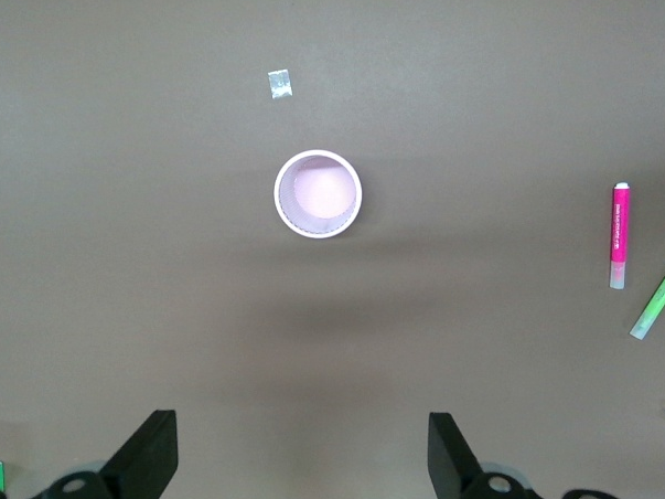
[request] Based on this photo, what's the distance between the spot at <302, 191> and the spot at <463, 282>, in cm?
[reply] 23.6 centimeters
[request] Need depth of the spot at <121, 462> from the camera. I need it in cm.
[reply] 11.5 centimeters
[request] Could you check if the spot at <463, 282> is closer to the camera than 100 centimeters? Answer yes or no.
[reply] Yes
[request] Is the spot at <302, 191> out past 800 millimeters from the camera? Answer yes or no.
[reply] No
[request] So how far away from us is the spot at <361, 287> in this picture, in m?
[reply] 0.559 meters
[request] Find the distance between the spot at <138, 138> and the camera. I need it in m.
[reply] 0.529 meters
